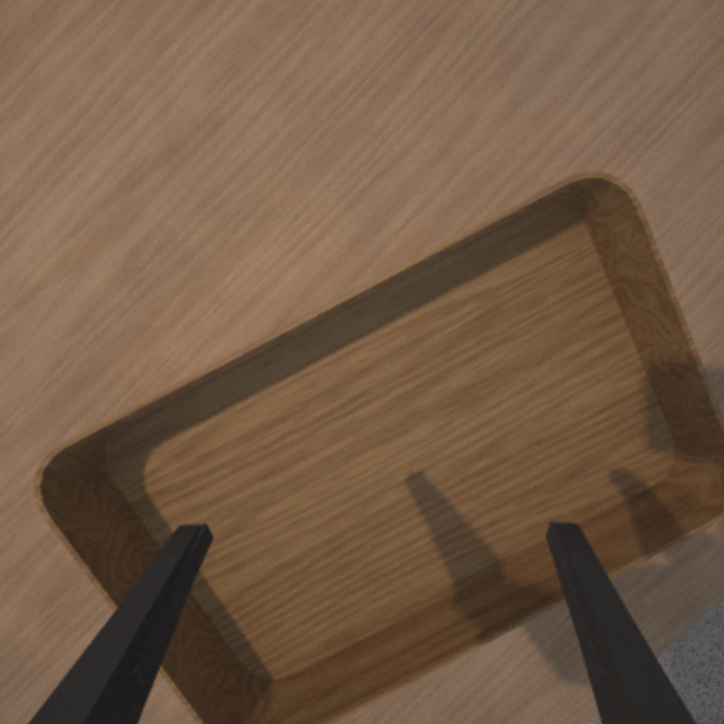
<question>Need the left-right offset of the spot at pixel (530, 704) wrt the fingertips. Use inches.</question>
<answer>right by 3.7 inches</answer>
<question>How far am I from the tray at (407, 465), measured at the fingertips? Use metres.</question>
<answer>0.125 metres</answer>
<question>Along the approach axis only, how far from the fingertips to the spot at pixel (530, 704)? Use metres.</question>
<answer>0.027 metres</answer>
